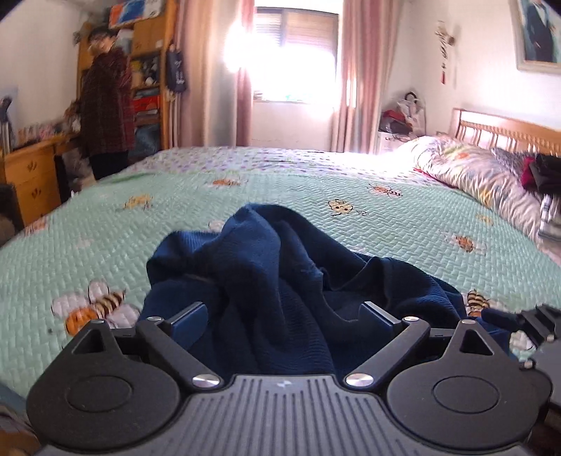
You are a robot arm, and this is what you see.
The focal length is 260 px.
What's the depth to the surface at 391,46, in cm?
The depth of the surface at 391,46 is 192.1 centimetres.
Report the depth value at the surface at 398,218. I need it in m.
Measured from the camera, the surface at 398,218 is 0.643 metres away.
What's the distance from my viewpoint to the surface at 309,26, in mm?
In camera coordinates, the surface at 309,26 has a depth of 2355 millimetres.
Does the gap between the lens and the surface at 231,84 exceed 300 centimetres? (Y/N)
N.
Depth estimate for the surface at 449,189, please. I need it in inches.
From where the picture was taken, the surface at 449,189 is about 41.0 inches away.
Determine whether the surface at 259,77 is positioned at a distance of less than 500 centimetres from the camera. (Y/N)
Y.
